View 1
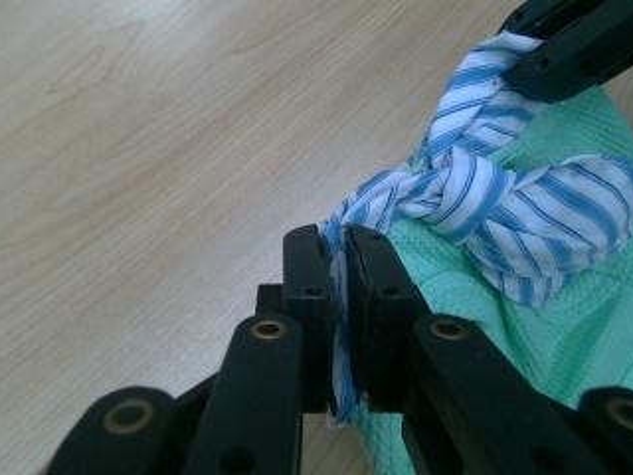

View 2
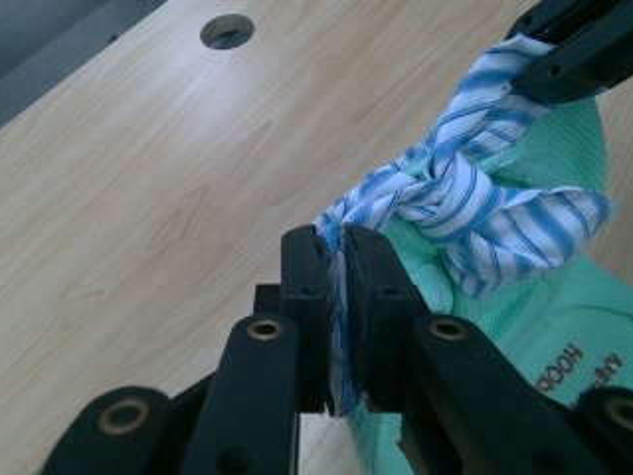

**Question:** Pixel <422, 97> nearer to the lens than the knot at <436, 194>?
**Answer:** nope

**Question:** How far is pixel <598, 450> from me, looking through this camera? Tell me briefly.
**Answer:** Pixel <598, 450> sits 5.5 centimeters from the camera.

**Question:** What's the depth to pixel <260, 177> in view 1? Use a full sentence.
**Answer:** Looking through the camera, pixel <260, 177> in view 1 is about 19.0 centimeters away.

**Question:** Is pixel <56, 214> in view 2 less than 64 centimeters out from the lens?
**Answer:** yep

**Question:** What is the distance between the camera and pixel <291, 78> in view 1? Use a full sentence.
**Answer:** Looking through the camera, pixel <291, 78> in view 1 is about 21.2 centimeters away.

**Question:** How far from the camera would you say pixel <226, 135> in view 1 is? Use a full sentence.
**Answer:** The distance from the camera to pixel <226, 135> in view 1 is 19.5 centimeters.

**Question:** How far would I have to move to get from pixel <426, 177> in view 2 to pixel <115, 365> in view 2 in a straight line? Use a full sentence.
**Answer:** The actual distance between pixel <426, 177> in view 2 and pixel <115, 365> in view 2 is close to 21.8 centimeters.

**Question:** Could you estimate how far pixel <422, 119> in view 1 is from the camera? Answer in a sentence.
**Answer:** The camera's distance to pixel <422, 119> in view 1 comes out to 21.1 centimeters.

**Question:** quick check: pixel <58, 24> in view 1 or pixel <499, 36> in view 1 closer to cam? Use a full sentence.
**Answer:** Of pixel <58, 24> in view 1 and pixel <499, 36> in view 1, the lower depth value goes to pixel <499, 36> in view 1.

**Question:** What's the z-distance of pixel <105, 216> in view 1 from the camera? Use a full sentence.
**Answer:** Pixel <105, 216> in view 1 lies at roughly 17.5 centimeters from the camera.

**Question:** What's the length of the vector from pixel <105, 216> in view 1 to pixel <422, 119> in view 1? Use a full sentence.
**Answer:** Pixel <422, 119> in view 1 lies at a distance from pixel <105, 216> in view 1 of about 15.2 centimeters.

